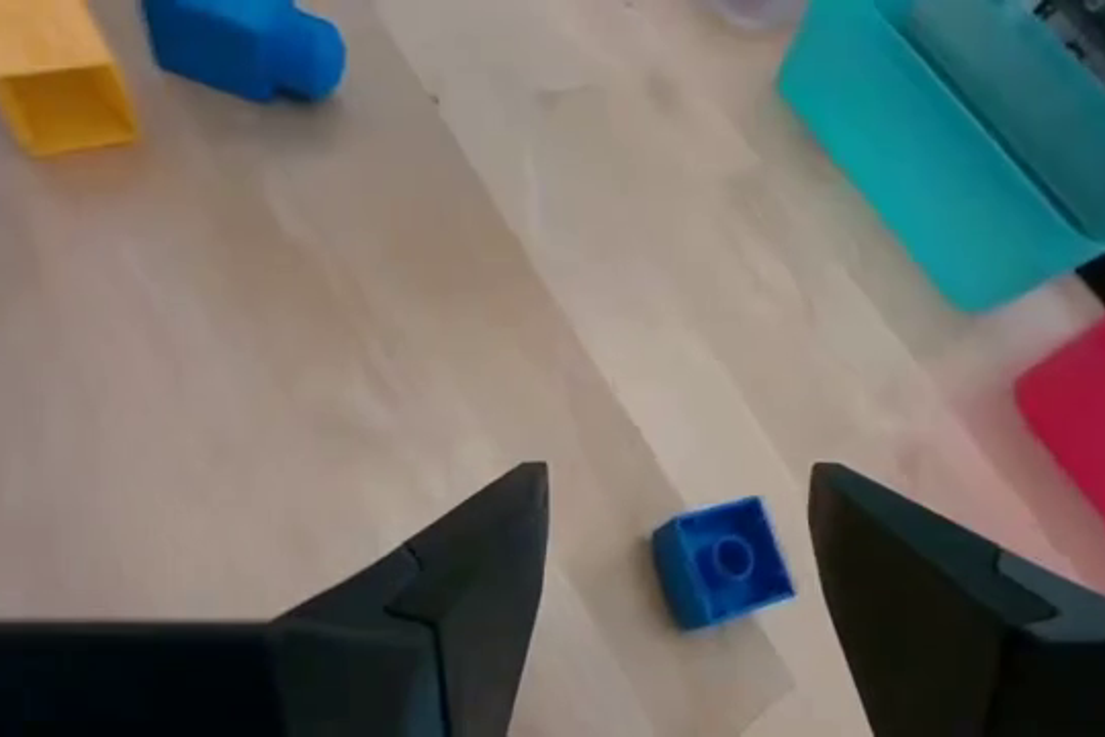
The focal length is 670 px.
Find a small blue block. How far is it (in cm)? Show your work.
Pixel: (723, 572)
Opposite edges: (662, 582), (777, 544)
Apparent span = √((777 − 662)² + (582 − 544)²) = 121 px
Actual span ≈ 3.7 cm
Depth = focal length × actual span ÷ apparent span = 670 × 3.7 ÷ 121 = 20.5 cm
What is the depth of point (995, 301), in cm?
30.9
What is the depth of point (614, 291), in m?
0.257
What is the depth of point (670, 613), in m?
0.206
